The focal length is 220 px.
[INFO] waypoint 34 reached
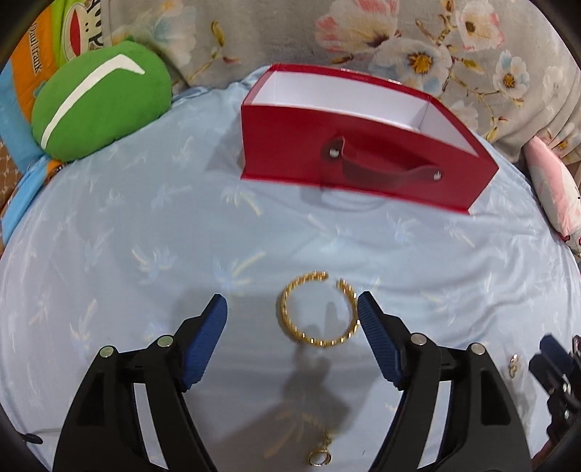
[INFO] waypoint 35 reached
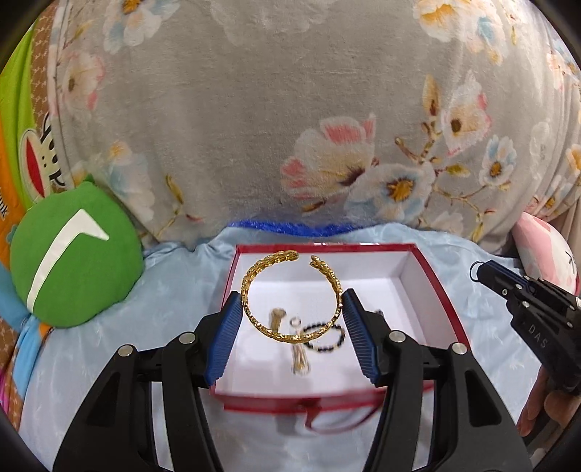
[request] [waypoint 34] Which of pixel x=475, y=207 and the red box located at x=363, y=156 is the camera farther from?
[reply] pixel x=475, y=207
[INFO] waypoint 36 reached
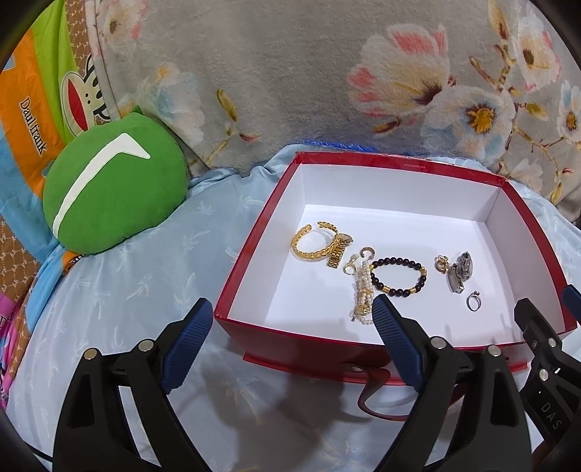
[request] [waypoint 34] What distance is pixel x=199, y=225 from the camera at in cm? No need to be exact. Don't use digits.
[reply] twenty centimetres
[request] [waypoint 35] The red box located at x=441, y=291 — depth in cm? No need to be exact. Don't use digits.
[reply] twenty-nine centimetres
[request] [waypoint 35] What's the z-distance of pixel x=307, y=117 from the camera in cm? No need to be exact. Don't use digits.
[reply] thirty-three centimetres
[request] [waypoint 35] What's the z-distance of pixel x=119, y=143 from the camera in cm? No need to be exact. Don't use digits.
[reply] thirty-one centimetres
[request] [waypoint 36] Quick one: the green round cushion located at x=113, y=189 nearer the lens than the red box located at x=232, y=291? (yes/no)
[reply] no
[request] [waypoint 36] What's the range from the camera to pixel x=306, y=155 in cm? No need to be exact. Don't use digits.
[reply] twenty-nine centimetres
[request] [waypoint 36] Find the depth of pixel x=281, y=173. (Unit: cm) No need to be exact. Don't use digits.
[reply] thirty-nine centimetres
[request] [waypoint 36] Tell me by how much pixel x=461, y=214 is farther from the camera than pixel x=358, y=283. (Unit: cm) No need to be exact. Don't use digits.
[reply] five centimetres
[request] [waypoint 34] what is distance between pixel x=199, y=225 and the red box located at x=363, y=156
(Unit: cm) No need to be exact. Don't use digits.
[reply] eighteen centimetres
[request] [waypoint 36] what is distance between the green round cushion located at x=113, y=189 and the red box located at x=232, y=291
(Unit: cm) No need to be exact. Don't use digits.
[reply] thirty-five centimetres
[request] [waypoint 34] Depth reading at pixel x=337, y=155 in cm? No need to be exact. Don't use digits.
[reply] twenty-two centimetres
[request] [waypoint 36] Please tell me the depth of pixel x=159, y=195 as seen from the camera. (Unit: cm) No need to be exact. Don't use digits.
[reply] thirty-seven centimetres
